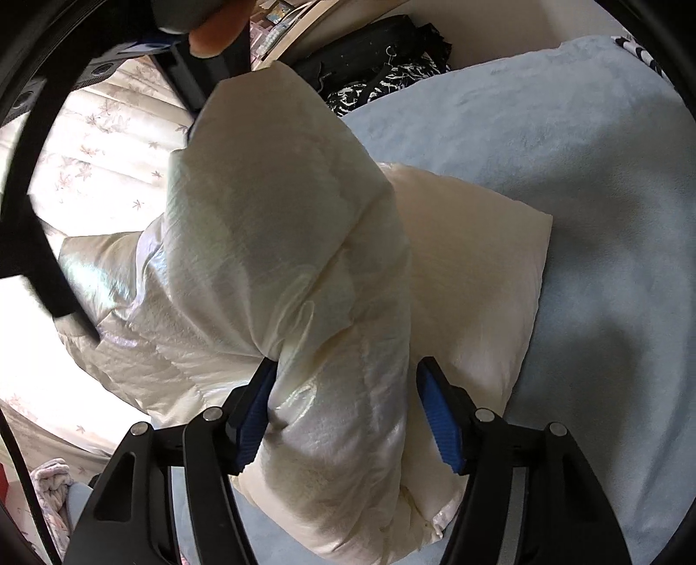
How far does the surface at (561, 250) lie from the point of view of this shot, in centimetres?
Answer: That's 15.4 centimetres.
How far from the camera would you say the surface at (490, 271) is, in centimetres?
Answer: Roughly 14.4 centimetres.
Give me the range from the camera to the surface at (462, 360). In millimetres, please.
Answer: About 131 millimetres from the camera.
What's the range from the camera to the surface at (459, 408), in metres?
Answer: Close to 0.081 metres.
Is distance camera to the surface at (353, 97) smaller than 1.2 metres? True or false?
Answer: true
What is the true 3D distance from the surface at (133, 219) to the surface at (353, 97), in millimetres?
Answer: Straight line: 1064 millimetres.
